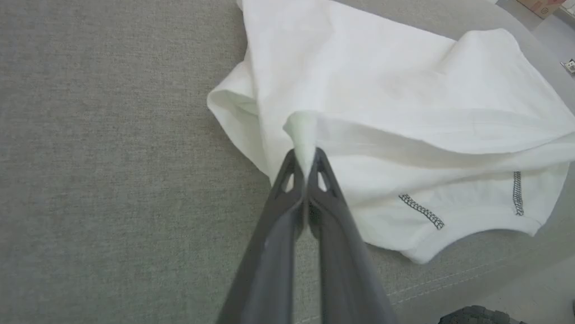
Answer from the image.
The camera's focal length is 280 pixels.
- depth of point x=454, y=273: 20.2 cm
- closer to viewer point x=499, y=36 vs point x=156, y=120: point x=156, y=120
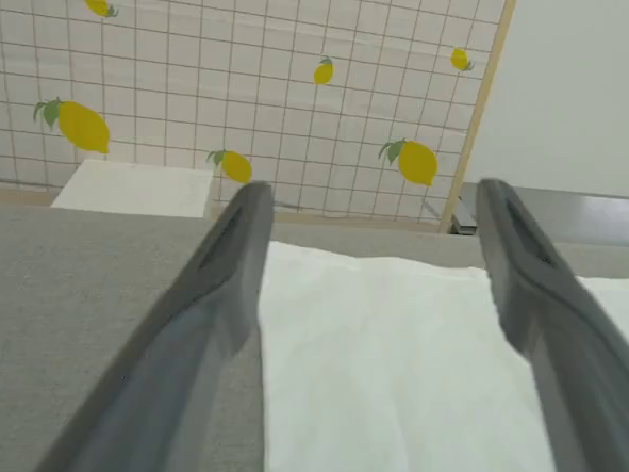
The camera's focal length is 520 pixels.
- depth of point x=596, y=32: 100.8 cm
- closer to viewer point x=146, y=103 vs point x=226, y=462: point x=226, y=462
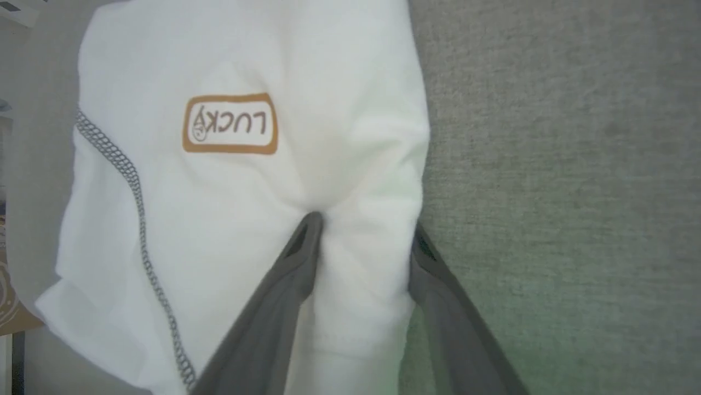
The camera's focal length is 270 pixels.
- depth of point x=185, y=98: 15.5 cm
- closer to viewer point x=61, y=55 vs point x=144, y=101: point x=144, y=101
